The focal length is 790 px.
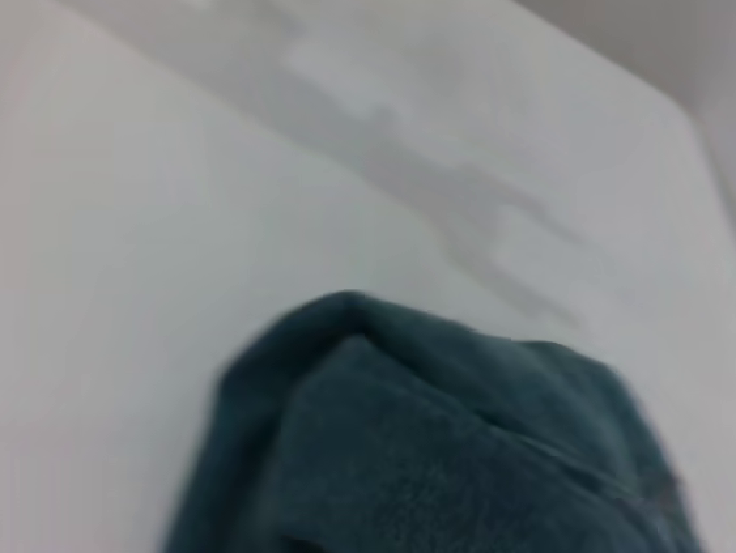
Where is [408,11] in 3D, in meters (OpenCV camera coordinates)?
(0.028, -0.183, 0.546)

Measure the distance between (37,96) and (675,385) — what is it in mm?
346

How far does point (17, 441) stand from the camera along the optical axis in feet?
0.81

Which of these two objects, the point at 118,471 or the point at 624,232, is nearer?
the point at 118,471

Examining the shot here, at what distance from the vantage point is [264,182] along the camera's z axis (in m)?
0.37

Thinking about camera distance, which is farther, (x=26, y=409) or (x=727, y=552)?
(x=727, y=552)

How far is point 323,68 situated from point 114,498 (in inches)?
11.12

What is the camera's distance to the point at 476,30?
0.58m

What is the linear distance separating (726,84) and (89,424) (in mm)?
562

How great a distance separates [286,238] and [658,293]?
0.804ft

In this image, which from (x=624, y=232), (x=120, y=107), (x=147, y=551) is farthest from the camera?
(x=624, y=232)

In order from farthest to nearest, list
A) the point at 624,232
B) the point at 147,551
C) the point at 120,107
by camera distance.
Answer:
the point at 624,232
the point at 120,107
the point at 147,551

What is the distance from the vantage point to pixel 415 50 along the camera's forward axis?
518 mm

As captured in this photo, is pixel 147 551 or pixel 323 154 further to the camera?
pixel 323 154

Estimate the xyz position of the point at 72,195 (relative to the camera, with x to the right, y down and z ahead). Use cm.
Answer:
(-11.6, -3.2, 31.4)

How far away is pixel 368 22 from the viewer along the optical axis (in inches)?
20.06

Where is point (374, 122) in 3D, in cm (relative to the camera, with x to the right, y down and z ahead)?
(0.4, -8.7, 44.6)

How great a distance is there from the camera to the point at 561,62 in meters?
0.62

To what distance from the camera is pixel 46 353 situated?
26.9 centimetres

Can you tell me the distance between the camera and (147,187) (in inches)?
13.19

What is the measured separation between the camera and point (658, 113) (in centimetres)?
65.0

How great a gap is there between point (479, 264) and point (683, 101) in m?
0.36

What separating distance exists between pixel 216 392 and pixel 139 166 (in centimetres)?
11.1
